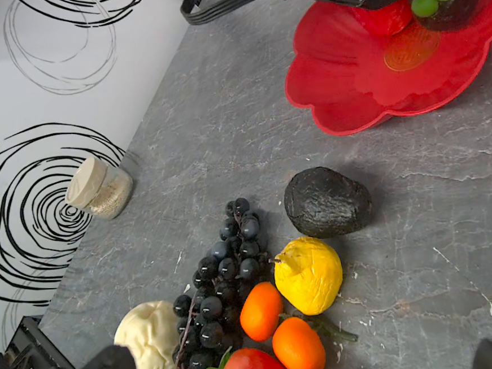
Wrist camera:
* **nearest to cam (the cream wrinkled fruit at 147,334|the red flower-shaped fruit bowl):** cream wrinkled fruit
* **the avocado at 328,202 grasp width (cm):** 7.1
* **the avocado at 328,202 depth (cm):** 29.9
